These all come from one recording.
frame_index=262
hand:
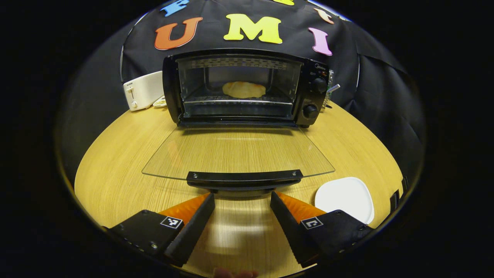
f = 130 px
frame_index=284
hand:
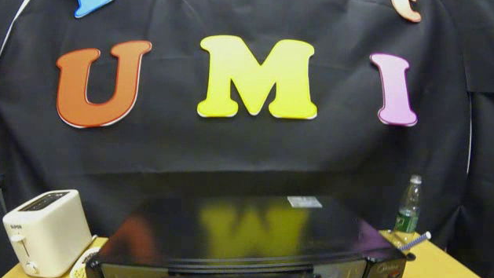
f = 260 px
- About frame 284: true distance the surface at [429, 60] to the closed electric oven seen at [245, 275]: 0.985 m
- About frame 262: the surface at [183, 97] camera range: 0.223 m
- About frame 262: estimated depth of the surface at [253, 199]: 0.145 m
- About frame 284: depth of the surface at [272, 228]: 0.257 m
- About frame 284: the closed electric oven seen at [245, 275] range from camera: 0.175 m
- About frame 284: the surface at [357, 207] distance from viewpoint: 0.674 m
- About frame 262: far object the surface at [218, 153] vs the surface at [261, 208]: the surface at [218, 153]
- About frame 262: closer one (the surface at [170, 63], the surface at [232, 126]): the surface at [170, 63]
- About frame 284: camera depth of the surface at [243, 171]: 0.655 m
